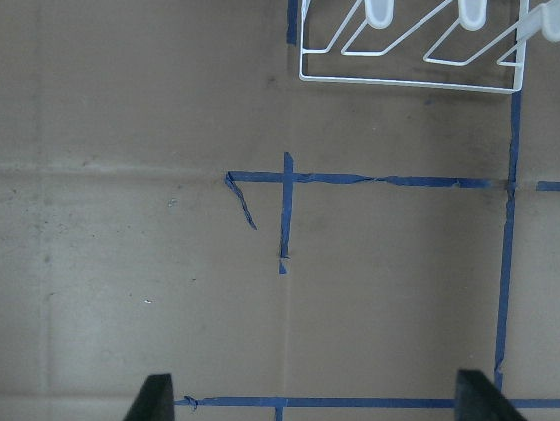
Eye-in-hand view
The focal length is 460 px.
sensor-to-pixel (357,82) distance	47.9 centimeters
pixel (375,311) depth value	49.4 centimeters
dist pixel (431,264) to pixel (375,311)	7.8 centimeters
